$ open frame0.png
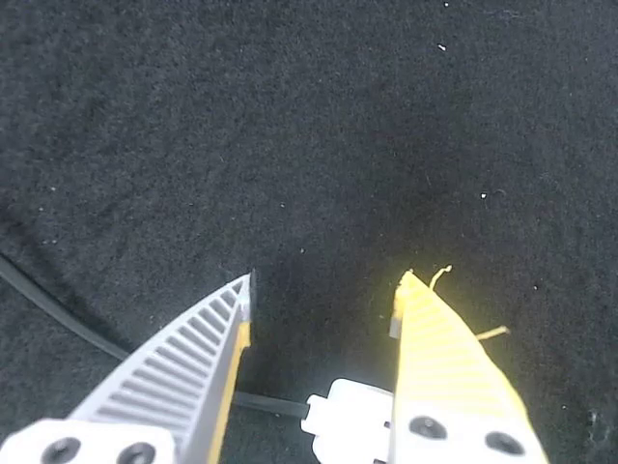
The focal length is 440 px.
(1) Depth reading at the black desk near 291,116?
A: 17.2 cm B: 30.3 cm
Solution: A: 17.2 cm
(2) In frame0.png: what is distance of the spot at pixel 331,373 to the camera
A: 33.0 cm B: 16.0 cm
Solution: B: 16.0 cm
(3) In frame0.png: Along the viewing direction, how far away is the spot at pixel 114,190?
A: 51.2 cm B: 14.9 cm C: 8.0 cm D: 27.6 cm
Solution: B: 14.9 cm
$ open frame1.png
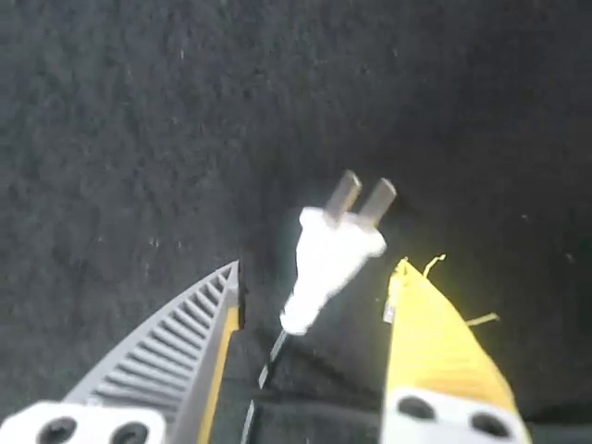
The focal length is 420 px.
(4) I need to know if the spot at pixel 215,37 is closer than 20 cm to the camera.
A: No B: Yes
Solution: B: Yes
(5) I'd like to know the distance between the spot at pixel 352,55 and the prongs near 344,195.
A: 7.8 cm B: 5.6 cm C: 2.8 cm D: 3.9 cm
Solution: D: 3.9 cm
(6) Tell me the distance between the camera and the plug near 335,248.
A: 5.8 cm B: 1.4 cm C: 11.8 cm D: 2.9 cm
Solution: C: 11.8 cm
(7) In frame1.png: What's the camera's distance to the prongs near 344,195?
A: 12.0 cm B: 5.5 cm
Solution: A: 12.0 cm
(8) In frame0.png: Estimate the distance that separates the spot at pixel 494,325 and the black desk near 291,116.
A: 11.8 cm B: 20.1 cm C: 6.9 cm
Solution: A: 11.8 cm
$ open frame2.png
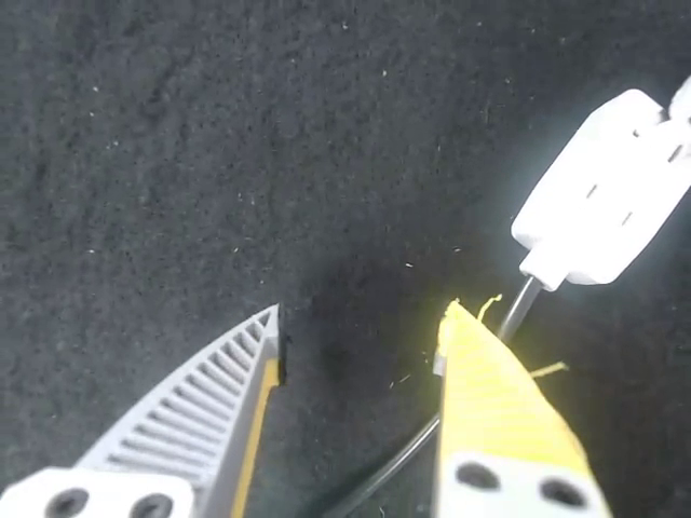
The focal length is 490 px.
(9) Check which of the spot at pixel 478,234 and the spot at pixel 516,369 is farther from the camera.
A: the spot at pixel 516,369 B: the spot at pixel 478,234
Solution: B: the spot at pixel 478,234
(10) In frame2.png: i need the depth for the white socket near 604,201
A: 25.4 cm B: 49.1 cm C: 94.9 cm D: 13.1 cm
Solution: D: 13.1 cm
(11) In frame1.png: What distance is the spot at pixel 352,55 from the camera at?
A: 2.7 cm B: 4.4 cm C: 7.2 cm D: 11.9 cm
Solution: D: 11.9 cm
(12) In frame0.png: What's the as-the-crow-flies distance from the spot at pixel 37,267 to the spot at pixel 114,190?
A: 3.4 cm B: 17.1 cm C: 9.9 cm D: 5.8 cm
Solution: A: 3.4 cm
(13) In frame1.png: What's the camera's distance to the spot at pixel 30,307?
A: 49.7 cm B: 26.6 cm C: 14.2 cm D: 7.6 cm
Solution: C: 14.2 cm
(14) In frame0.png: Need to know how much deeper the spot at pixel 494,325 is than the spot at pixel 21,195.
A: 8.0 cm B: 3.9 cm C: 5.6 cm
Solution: B: 3.9 cm
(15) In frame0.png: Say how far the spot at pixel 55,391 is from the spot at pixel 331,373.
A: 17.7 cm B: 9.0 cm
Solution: B: 9.0 cm
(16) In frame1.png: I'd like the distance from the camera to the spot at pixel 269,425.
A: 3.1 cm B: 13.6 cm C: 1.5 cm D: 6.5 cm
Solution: B: 13.6 cm
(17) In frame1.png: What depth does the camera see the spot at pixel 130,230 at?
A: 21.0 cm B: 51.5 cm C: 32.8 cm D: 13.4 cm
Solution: D: 13.4 cm
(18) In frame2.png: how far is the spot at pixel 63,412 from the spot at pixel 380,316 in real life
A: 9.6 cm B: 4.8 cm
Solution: A: 9.6 cm
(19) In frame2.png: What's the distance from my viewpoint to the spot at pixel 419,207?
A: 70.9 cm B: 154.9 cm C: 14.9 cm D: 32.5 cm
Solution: C: 14.9 cm
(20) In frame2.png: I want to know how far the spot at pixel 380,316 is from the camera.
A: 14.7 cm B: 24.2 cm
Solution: A: 14.7 cm
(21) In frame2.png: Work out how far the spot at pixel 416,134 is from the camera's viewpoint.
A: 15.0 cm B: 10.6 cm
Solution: A: 15.0 cm
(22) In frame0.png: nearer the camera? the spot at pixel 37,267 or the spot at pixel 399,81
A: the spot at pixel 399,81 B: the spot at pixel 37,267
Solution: B: the spot at pixel 37,267
